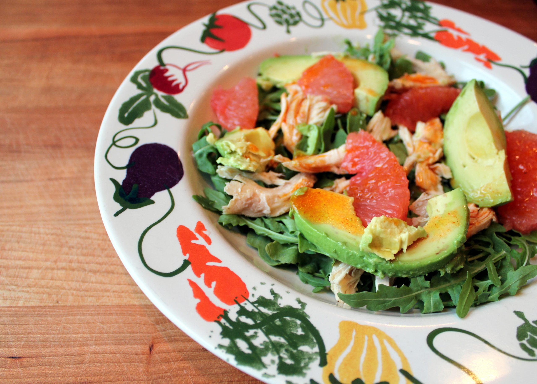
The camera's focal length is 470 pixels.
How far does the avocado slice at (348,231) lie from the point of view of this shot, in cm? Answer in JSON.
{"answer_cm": 24.2}
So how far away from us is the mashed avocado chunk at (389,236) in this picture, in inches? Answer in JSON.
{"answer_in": 9.2}
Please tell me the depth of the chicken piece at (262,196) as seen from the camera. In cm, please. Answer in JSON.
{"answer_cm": 27.7}
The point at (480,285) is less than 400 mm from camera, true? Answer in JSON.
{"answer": true}
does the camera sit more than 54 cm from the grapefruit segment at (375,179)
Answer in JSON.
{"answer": false}
